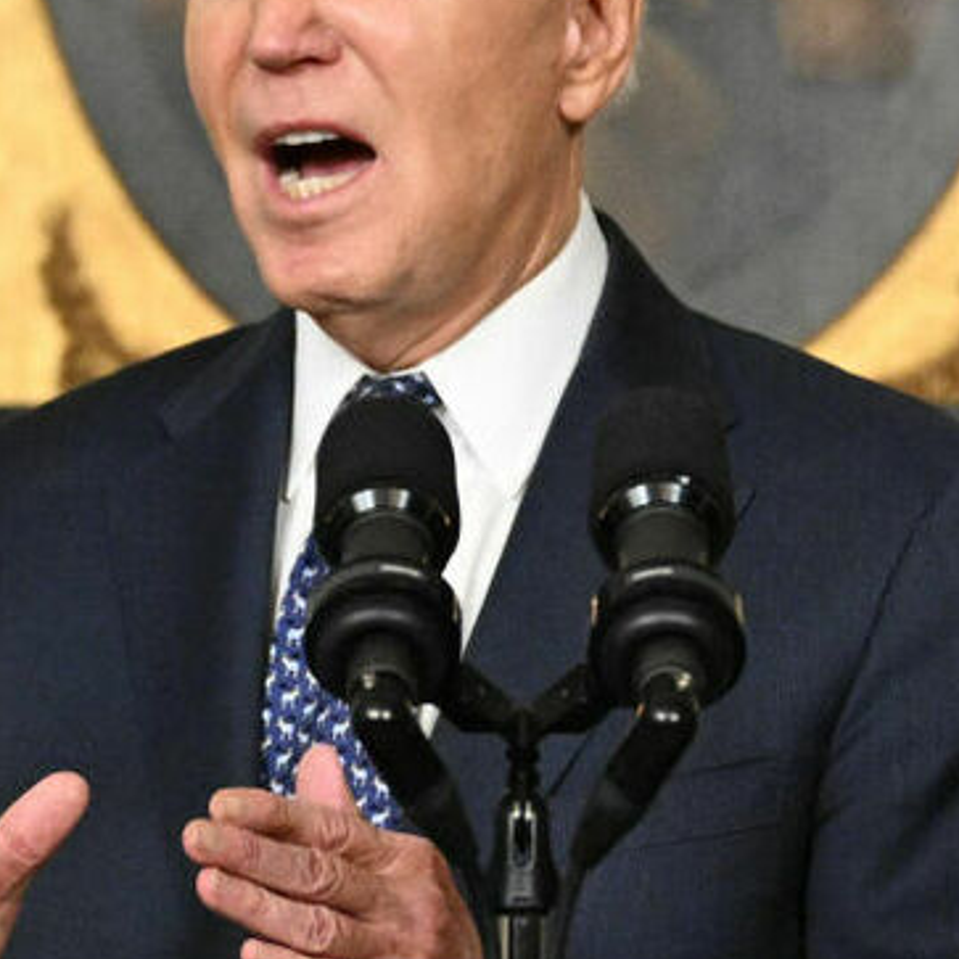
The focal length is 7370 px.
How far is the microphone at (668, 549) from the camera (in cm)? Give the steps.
Opposite edges: (663, 387), (663, 704)
Physical size across the view ≈ 15.6 cm
Size in pixels = 704 - 387 = 317 px
Depth = focal length * physical size / size in pixels = 7370 * 15.6 / 317 = 362.7 cm
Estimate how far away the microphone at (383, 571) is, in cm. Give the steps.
Opposite edges: (403, 391), (380, 707)
Physical size across the view ≈ 15.7 cm
Size in pixels = sqrt((403 - 380)^2 + (707 - 391)^2) = 317 px
Depth = focal length * physical size / size in pixels = 7370 * 15.7 / 317 = 365.0 cm
